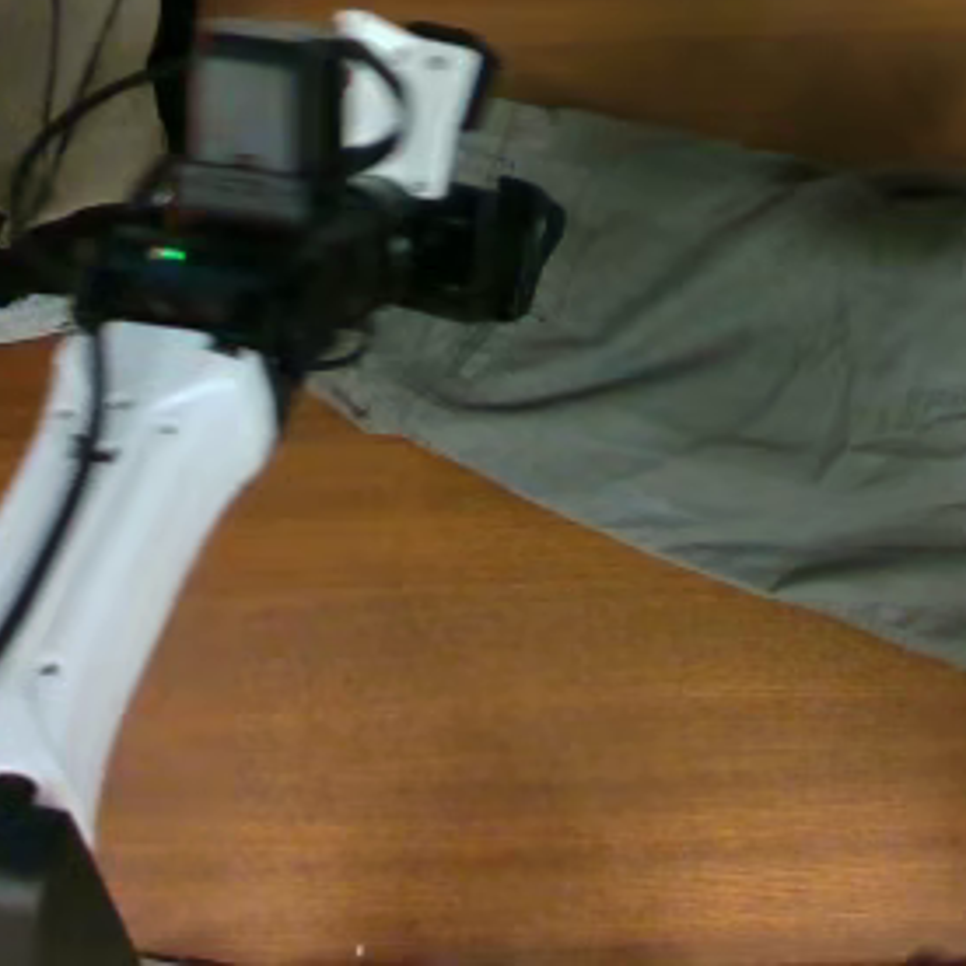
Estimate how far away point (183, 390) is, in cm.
53.0
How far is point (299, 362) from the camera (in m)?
0.589
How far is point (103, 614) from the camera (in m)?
0.476
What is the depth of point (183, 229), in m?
0.621
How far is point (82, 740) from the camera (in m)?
0.461
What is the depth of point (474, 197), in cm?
71.4
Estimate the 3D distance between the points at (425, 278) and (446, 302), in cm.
1.5
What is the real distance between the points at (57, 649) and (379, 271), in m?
0.260
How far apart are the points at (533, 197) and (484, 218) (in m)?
0.031
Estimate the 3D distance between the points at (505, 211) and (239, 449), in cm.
21.8
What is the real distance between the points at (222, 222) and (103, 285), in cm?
6.7
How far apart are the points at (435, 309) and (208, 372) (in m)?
0.206
